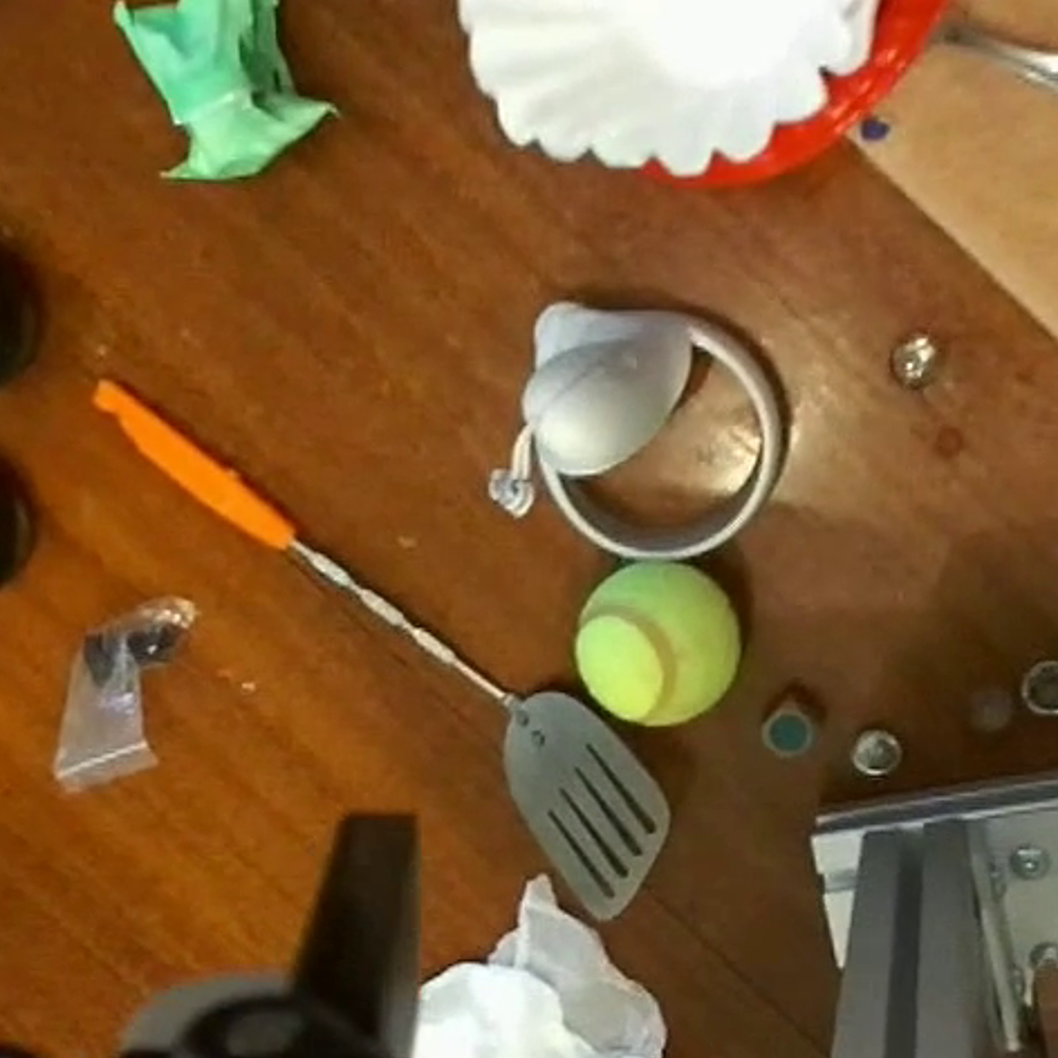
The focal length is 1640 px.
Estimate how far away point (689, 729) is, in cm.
67.4
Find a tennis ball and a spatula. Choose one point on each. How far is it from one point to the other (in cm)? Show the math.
Tennis ball: pixel (653, 619), depth: about 60.6 cm
Spatula: pixel (583, 792), depth: about 67.0 cm
Gap across the image: about 7.1 cm
Depth gap = 67.0 - 60.6 = 6.4 cm
Distance = sqrt(gap across the image^2 + depth gap^2) = sqrt(7.1^2 + 6.4^2) = 9.6 cm
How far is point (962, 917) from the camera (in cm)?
52.8
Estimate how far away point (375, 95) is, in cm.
63.4
